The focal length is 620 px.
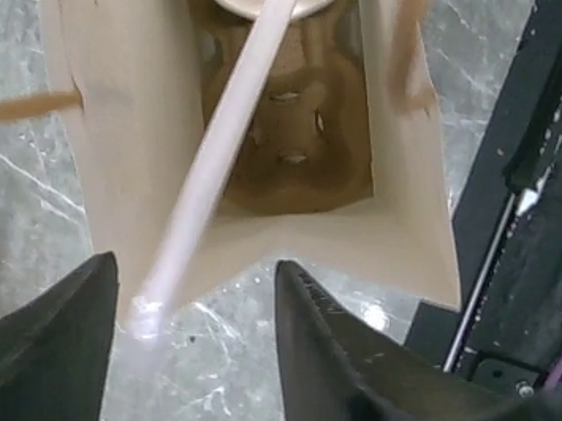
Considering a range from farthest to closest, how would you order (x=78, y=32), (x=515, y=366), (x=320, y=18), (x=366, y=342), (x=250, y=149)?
(x=515, y=366), (x=250, y=149), (x=320, y=18), (x=78, y=32), (x=366, y=342)

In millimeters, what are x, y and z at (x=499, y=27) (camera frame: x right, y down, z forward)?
(147, -124, 431)

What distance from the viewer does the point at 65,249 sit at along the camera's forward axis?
0.469 m

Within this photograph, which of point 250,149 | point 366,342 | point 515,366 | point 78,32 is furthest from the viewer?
point 515,366

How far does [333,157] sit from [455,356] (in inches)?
6.99

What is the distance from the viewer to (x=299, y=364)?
112 mm

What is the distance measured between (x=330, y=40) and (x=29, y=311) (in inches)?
12.88

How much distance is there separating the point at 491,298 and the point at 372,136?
0.528 ft

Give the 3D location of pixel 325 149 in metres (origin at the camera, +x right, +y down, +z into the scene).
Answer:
(0.030, -0.043, 0.439)

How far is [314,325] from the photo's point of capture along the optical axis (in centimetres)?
10.2

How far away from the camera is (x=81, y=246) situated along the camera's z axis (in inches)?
18.45

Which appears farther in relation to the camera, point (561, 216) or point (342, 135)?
point (561, 216)

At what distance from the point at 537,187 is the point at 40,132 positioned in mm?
362

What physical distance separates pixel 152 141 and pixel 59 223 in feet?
0.814

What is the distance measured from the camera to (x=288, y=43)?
0.396 meters

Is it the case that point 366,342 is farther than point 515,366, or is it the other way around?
point 515,366

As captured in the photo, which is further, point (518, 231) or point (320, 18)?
point (518, 231)

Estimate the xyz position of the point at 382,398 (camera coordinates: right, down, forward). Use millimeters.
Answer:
(11, 21, 72)

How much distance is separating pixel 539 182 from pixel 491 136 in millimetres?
45

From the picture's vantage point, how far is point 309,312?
0.108 m

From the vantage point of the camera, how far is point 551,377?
0.465 metres

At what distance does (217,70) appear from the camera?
39.4 cm

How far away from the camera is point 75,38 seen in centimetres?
19.4
